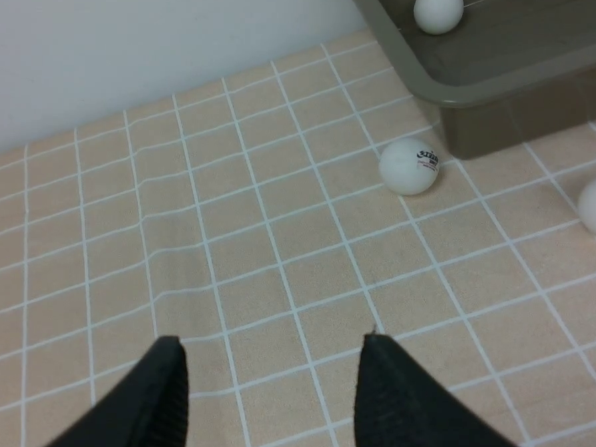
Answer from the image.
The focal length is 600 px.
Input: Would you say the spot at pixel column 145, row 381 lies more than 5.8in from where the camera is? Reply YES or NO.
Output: NO
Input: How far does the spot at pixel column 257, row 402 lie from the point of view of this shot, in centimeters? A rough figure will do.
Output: Maybe 35cm.
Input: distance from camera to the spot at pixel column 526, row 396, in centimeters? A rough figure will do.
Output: I'd say 33cm.
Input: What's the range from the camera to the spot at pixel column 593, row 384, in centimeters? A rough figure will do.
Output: Roughly 33cm.
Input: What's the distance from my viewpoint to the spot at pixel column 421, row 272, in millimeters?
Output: It's about 390mm away.
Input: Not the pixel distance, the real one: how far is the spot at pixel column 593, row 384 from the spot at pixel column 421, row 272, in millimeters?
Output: Around 112mm, point to point.
